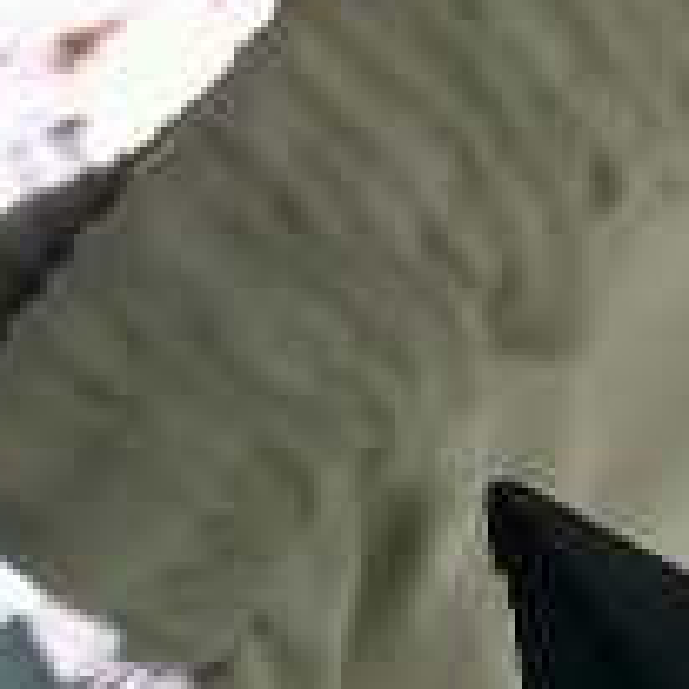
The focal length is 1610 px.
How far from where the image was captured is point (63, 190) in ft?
0.60

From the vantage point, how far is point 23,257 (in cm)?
18.4

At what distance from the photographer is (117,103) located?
0.592ft

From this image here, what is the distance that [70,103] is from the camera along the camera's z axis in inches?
6.97

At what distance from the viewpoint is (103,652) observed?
0.750ft

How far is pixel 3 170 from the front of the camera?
176mm

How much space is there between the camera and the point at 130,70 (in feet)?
0.59

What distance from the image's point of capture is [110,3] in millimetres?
173
